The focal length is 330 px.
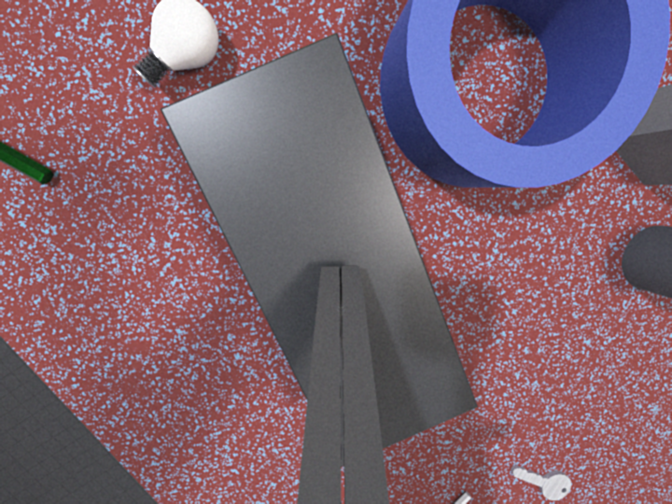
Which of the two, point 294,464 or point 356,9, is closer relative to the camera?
point 356,9

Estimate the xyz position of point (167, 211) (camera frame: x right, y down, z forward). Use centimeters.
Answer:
(-9.0, -2.2, 17.7)

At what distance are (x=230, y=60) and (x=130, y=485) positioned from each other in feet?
4.81

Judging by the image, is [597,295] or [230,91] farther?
[597,295]

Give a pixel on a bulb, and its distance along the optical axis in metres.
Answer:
[178, 39], 0.141 metres

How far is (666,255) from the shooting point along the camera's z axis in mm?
181

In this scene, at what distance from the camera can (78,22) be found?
0.519 ft

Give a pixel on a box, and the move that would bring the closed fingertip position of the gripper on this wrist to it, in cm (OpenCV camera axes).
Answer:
[315, 209], offset (-0.9, -2.5, -0.1)

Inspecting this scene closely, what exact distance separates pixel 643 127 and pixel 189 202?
0.24m

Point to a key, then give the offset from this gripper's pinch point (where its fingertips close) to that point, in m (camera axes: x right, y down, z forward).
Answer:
(546,483), offset (0.143, 0.150, 0.101)

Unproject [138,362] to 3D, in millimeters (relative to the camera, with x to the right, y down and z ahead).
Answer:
(-113, 63, 191)

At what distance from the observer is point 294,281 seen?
5.20 inches

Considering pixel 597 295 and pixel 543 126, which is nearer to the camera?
pixel 543 126

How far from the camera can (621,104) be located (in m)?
0.14

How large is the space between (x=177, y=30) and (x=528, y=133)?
17.9cm

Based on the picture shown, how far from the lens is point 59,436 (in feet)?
3.54

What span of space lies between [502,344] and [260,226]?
17.1 centimetres

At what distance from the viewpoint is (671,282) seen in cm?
17.9

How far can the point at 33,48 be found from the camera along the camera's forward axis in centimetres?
15.8

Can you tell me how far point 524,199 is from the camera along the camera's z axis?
0.635 ft
